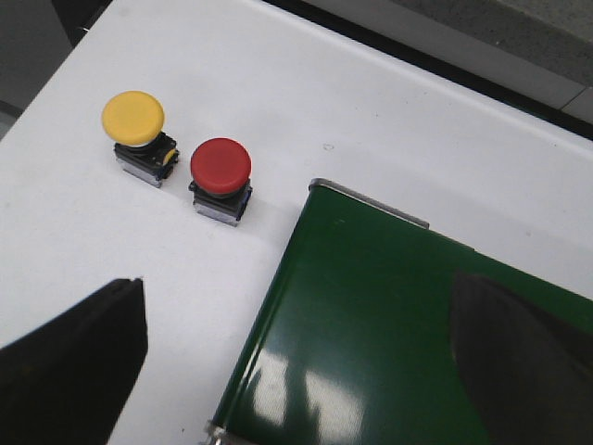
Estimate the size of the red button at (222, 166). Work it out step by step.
Real size ≈ 3.7 cm
Edge pixels: (190, 166), (250, 166)
Size in the image = 250 - 190 = 60 px
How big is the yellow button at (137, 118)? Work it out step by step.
Real size ≈ 3.7 cm
Edge pixels: (102, 118), (163, 118)
Size in the image = 163 - 102 = 61 px
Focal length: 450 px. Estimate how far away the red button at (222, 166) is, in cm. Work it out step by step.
Distance = focal length · real size / size in the image = 450 · 3.7 / 60 = 27.8 cm
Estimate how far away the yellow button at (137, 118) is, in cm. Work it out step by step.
Distance = focal length · real size / size in the image = 450 · 3.7 / 61 = 27.3 cm
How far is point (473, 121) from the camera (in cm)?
41.6
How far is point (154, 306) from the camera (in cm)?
32.1
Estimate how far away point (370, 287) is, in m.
0.277
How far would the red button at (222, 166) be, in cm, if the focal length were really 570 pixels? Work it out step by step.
Distance = focal length · real size / size in the image = 570 · 3.7 / 60 = 35.1 cm
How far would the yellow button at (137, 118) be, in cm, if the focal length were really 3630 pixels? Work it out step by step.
Distance = focal length · real size / size in the image = 3630 · 3.7 / 61 = 220.2 cm
